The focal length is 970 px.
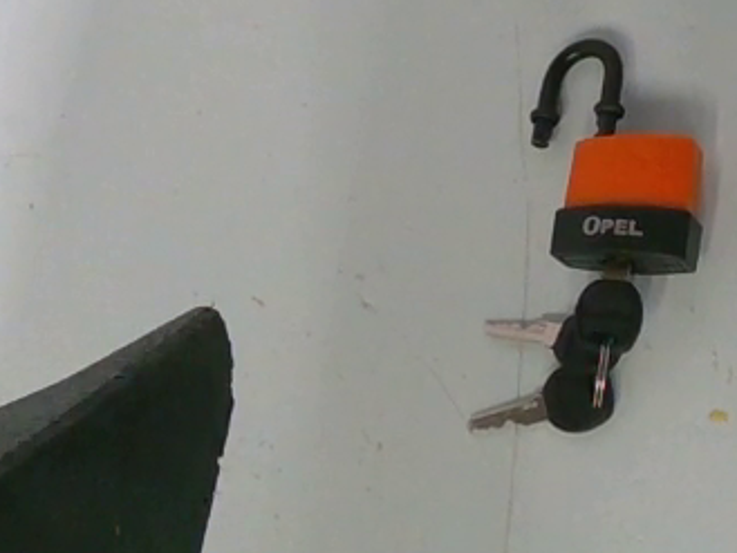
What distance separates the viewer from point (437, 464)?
336mm

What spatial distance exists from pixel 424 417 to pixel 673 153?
0.415 feet

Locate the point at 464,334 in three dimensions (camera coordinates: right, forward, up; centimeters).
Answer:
(3.5, 34.1, -2.0)

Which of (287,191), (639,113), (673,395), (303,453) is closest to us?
(673,395)

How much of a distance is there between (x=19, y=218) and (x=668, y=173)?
33.7cm

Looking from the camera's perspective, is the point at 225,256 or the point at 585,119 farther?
the point at 225,256

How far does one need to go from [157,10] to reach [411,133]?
17.4 cm

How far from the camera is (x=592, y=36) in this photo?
337mm

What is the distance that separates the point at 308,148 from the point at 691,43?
16.3cm

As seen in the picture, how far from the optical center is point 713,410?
0.933ft

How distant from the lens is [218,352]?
5.80 inches

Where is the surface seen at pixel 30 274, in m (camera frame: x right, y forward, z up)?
(-0.157, 0.486, 0.002)

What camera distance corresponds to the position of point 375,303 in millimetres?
367

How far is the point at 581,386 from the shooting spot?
0.303m

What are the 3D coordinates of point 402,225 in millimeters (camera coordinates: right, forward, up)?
(14, 367, 20)

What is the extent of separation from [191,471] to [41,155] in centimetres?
40.1

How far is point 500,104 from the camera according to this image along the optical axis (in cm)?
35.3

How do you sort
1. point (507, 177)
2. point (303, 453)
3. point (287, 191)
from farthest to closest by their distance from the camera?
point (287, 191)
point (303, 453)
point (507, 177)

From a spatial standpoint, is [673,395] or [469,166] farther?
[469,166]

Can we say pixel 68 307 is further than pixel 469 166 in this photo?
Yes

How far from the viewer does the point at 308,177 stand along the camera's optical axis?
39.9 cm

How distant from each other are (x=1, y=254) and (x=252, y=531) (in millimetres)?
213

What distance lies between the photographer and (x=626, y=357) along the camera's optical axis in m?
0.304
